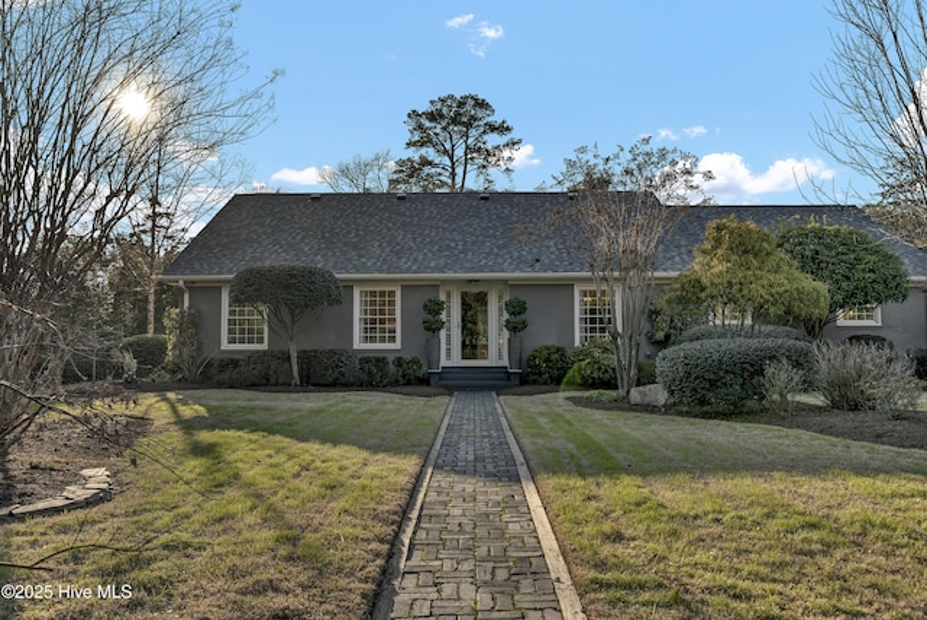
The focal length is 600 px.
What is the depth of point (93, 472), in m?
5.539
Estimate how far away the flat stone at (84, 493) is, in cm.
480.1
